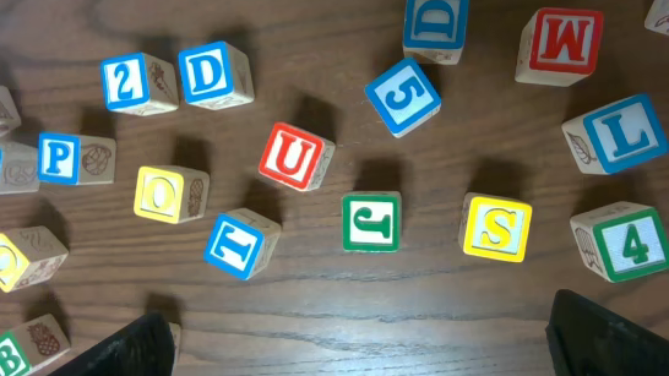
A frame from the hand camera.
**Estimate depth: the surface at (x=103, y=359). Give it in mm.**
72

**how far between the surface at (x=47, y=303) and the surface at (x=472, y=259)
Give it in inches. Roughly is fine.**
12

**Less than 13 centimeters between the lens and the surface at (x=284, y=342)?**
no

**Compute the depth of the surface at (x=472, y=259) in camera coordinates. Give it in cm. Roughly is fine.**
23

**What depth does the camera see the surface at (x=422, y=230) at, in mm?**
234

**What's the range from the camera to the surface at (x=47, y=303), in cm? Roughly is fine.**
30

